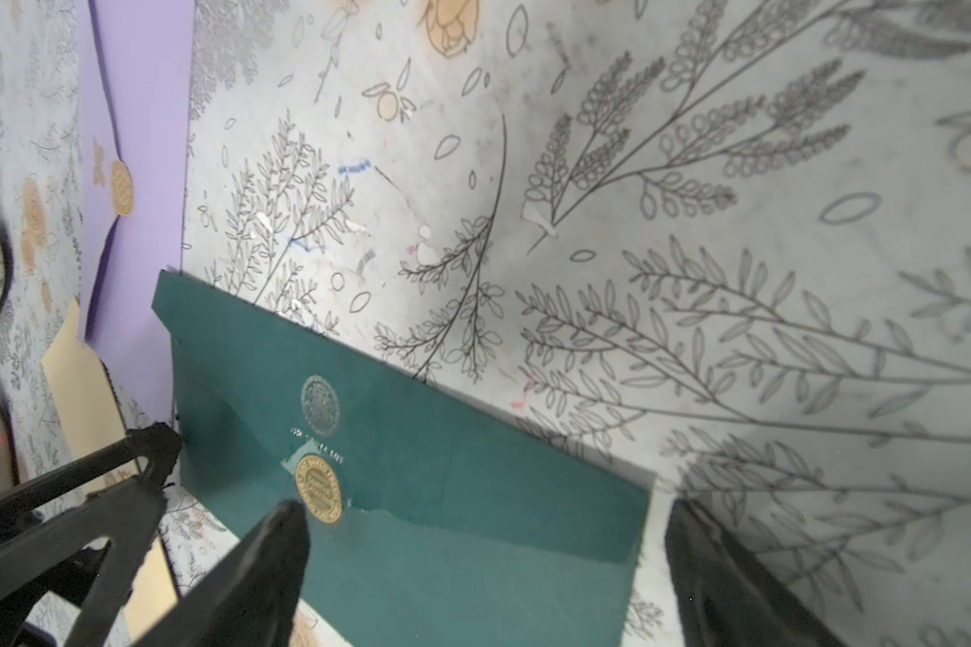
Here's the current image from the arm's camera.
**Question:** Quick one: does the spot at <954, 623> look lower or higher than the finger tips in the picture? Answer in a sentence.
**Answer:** The spot at <954, 623> is lower in the picture.

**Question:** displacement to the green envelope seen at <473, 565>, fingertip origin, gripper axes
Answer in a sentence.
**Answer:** Head 0.5 centimetres left, 4.1 centimetres down and 1.7 centimetres forward.

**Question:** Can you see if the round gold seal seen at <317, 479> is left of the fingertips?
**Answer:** yes

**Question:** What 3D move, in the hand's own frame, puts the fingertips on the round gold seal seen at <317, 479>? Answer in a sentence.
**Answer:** Using the gripper's own axes, the move from the fingertips to the round gold seal seen at <317, 479> is 6.3 centimetres left, 4.9 centimetres down and 5.1 centimetres forward.

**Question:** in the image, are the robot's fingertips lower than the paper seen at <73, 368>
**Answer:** Yes.

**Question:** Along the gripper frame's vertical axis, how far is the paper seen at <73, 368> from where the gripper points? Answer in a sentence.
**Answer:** In gripper coordinates, the vertical correction needed to align with the paper seen at <73, 368> is 10.1 centimetres down.

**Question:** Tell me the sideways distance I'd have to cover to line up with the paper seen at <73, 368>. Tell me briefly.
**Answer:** 28.0 centimetres left, more or less.

